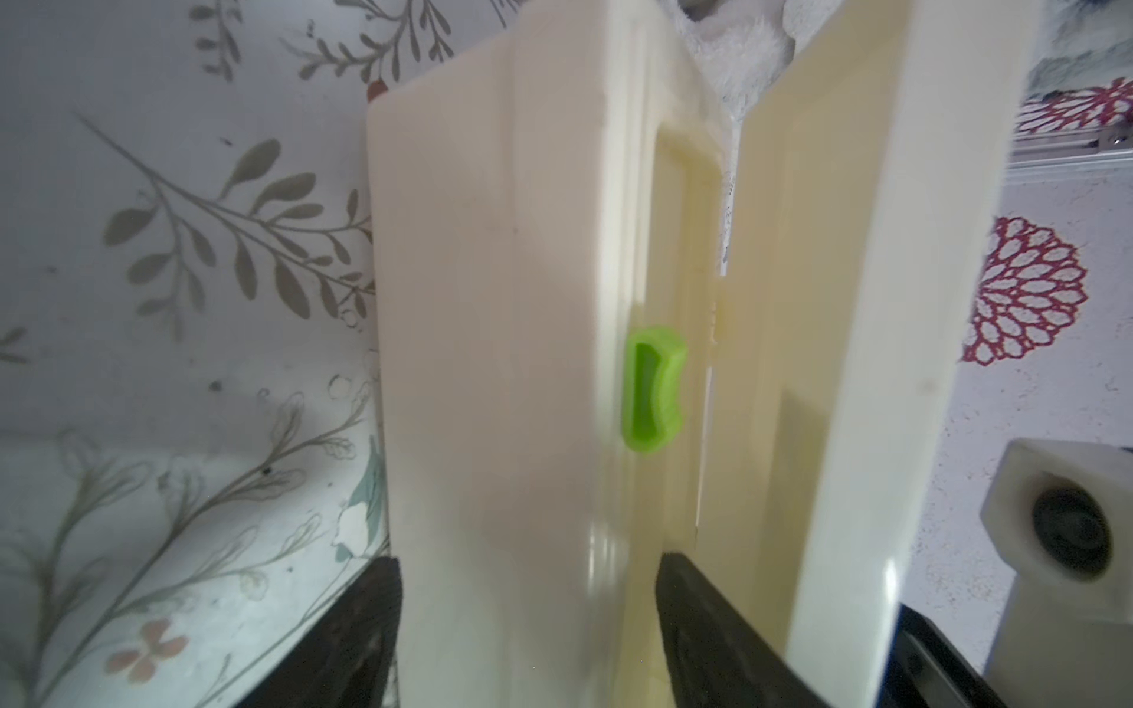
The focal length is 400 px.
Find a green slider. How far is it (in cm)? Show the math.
Location: (653, 393)
Edges: (649, 452), (658, 326)
Span in pixels = √((658 − 649)² + (452 − 326)²) = 126 px
Actual span ≈ 2.5 cm
Distance = focal length × actual span ÷ span in pixels = 400 × 2.5 ÷ 126 = 7.9 cm
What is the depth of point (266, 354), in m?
0.098
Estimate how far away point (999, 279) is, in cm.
55.4
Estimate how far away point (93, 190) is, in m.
0.073
